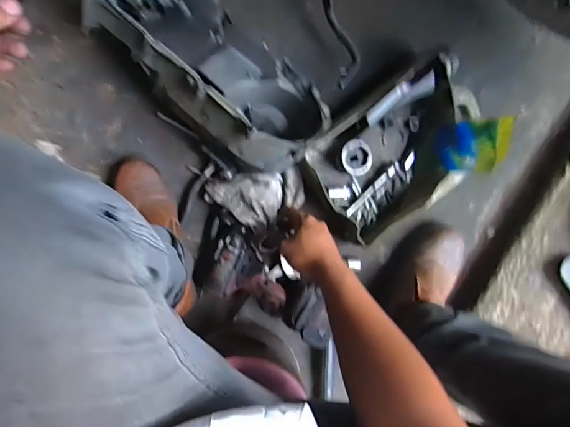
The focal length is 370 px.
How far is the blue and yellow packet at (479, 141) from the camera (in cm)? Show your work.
Endpoints: (433, 152), (510, 143)
Actual size ~ 12.7 cm
Size in pixels = sqrt((510 - 433)**2 + (152 - 143)**2) = 78 px
Depth = focal length * actual size / size in pixels = 370 * 12.7 / 78 = 60.2 cm
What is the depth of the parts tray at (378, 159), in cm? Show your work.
Endpoints: (314, 211), (472, 95)
Actual size ~ 34.7 cm
Size in pixels = sqrt((472 - 314)**2 + (211 - 95)**2) = 196 px
Depth = focal length * actual size / size in pixels = 370 * 34.7 / 196 = 65.5 cm
